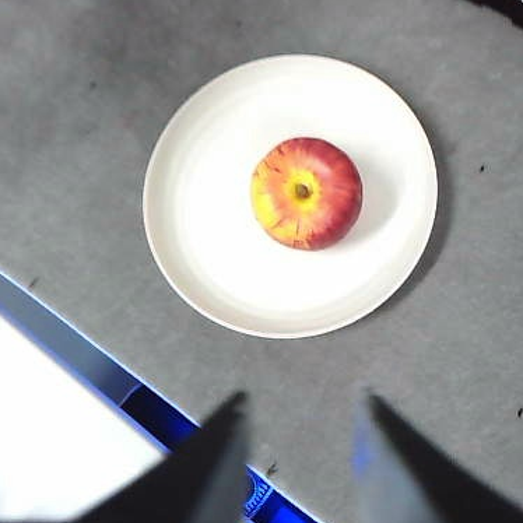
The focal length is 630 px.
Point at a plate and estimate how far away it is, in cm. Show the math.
Location: (256, 285)
Endpoints: (185, 300), (393, 93)
Size in the image = sqrt((393 - 185)^2 + (300 - 93)^2) = 293 px
Actual size: about 20.1 cm
Distance from the camera = focal length * actual size / size in the image = 630 * 20.1 / 293 = 43.2 cm
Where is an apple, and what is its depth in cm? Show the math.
Location: (306, 181)
Endpoints: (306, 137), (306, 249)
Size in the image = 249 - 137 = 112 px
Actual size: about 6.9 cm
Distance from the camera = focal length * actual size / size in the image = 630 * 6.9 / 112 = 38.8 cm
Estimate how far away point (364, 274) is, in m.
0.421
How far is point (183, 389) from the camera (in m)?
0.427
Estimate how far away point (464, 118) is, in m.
0.447
